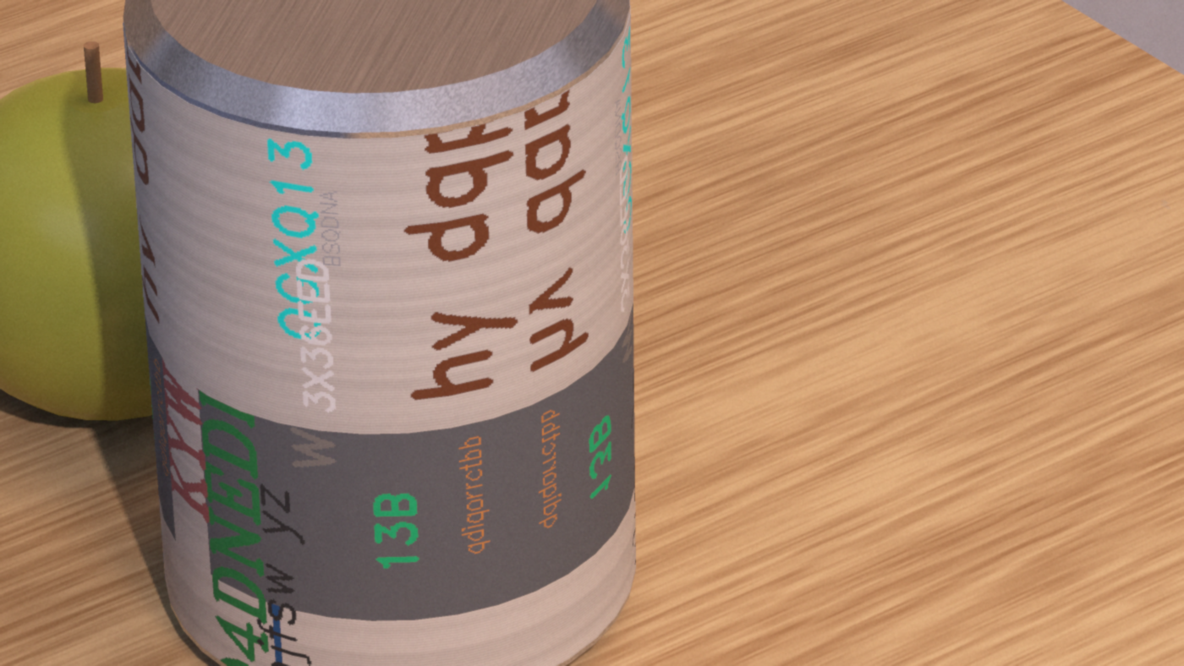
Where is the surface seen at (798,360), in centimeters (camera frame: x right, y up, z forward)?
(3.5, -0.5, 81.4)

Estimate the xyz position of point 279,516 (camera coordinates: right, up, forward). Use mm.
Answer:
(-46, -27, 713)

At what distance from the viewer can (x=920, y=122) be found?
0.878m

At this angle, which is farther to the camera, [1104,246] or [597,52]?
[1104,246]

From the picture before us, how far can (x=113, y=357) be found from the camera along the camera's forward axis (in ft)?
2.536

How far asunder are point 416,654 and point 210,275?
0.226 feet

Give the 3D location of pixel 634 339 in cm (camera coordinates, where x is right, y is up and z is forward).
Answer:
(0.7, -0.1, 82.0)

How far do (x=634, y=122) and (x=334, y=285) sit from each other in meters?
0.200

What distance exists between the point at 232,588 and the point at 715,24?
22.1cm

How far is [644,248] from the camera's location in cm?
84.4

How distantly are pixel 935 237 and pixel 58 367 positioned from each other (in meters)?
0.164

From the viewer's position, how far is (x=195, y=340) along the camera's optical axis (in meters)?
0.706

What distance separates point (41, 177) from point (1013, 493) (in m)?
0.165

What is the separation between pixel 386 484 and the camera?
0.706 meters

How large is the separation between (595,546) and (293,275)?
0.243 feet

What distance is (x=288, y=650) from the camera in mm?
727

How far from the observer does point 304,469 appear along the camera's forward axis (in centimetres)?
70.6

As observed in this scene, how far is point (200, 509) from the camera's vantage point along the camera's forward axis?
72.5 centimetres

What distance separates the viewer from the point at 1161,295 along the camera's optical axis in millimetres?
829

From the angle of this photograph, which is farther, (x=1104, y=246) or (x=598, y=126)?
(x=1104, y=246)
